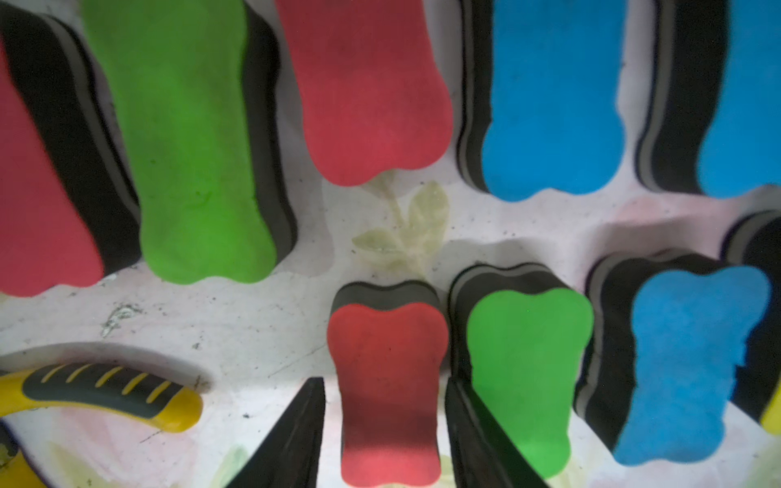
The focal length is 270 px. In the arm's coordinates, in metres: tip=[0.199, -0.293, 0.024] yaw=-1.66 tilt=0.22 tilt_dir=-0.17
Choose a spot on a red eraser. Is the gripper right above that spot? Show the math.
Red eraser: pixel (387, 338)
Where the gripper would land: (385, 392)
Offset right in the picture ≈ 0.000 m
Offset up in the picture ≈ 0.023 m
Picture right, in the arm's axes = (cos(yaw), sin(yaw)) = (cos(-1.66), sin(-1.66)) = (-0.089, -0.996)
Picture up, in the arm's axes = (-sin(yaw), cos(yaw)) = (0.996, -0.089)
Move = offset right × picture right + offset up × picture up = 0.000 × (-0.089, -0.996) + 0.023 × (0.996, -0.089) = (0.023, -0.002) m
Target = tip + move = (0.199, -0.293) + (0.023, -0.002) = (0.222, -0.295) m
Distance to move = √(0.023² + (-0.002)²) = 0.023 m
Lined up (within 0.02 m)? 0.023 ≥ 0.02, so no
